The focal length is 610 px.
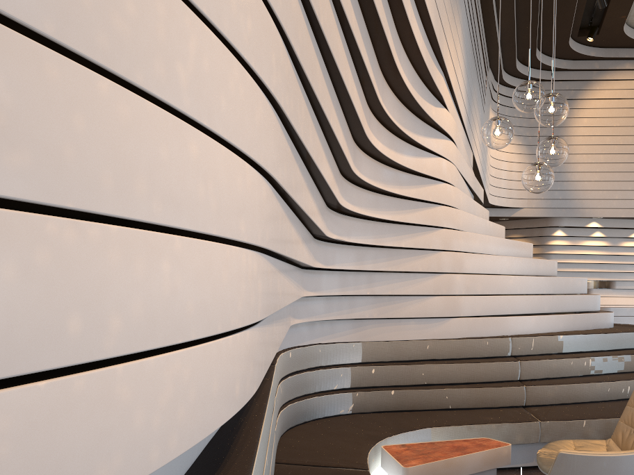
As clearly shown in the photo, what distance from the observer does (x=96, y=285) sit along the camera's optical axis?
29.1 inches

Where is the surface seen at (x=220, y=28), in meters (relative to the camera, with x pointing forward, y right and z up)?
(1.12, -0.17, 0.37)

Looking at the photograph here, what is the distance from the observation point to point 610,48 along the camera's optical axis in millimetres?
12277

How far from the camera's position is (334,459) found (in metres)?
3.31

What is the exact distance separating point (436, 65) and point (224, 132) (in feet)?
11.2

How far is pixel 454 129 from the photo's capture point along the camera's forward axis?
16.8ft

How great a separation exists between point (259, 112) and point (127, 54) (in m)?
0.58

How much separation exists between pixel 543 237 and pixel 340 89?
11.3 meters

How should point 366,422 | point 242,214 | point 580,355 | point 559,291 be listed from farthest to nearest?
point 559,291 > point 580,355 > point 366,422 > point 242,214

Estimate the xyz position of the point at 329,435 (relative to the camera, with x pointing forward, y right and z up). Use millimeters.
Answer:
(3842, 78, -1269)

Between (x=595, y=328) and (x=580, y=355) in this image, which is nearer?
(x=580, y=355)

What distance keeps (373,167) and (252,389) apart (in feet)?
9.03

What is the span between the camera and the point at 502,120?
127 inches

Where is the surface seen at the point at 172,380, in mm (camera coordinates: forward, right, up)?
(923, -221, -220)

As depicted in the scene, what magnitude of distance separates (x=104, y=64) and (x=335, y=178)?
2434 millimetres

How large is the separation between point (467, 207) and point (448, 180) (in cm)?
74

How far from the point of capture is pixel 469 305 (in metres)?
5.09

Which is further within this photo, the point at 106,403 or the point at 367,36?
the point at 367,36

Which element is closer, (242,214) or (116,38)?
(116,38)

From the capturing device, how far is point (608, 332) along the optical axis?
577 centimetres

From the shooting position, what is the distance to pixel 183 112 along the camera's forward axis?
0.97m

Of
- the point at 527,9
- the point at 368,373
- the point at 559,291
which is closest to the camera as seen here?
the point at 368,373

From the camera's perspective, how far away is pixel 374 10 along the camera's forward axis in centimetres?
274
